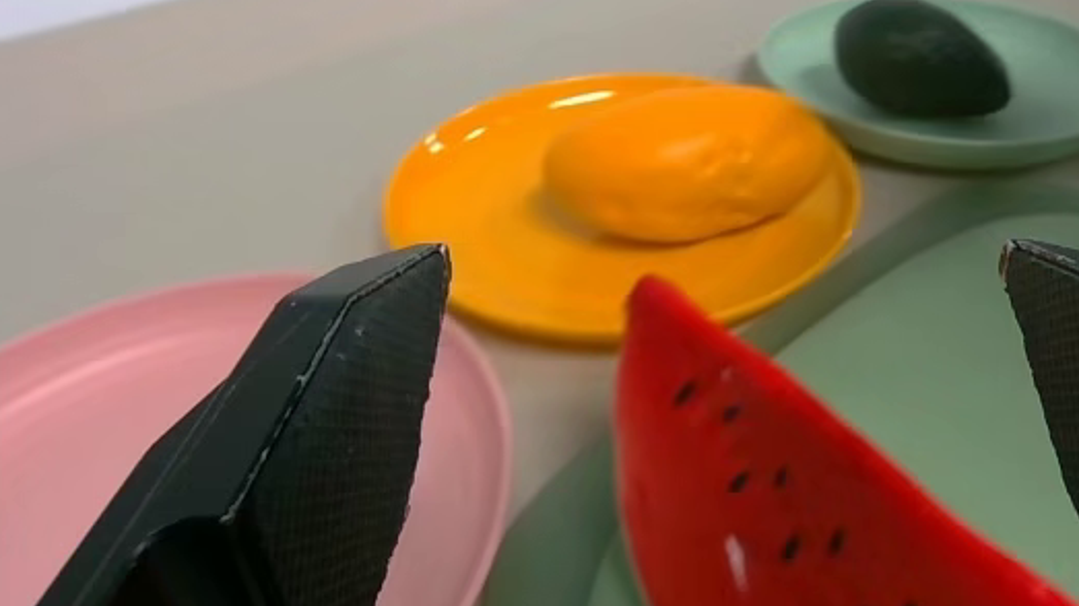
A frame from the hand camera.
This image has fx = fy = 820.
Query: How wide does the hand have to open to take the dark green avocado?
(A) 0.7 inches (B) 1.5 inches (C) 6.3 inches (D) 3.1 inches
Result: (D) 3.1 inches
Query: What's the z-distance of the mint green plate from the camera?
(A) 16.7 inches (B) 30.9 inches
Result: (A) 16.7 inches
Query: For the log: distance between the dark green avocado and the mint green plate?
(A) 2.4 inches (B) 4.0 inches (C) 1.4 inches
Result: (B) 4.0 inches
